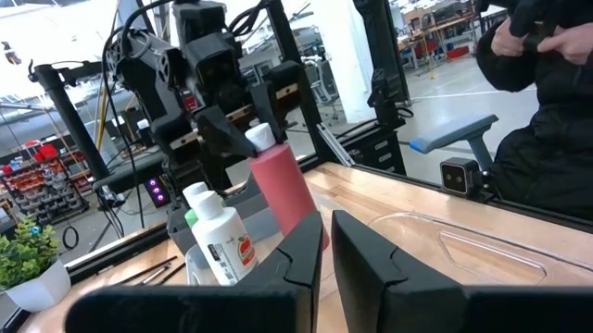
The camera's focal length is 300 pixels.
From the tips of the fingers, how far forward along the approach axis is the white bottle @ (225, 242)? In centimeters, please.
18.3
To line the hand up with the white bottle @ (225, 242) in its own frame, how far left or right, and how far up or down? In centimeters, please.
9.1 left, then 13.2 down
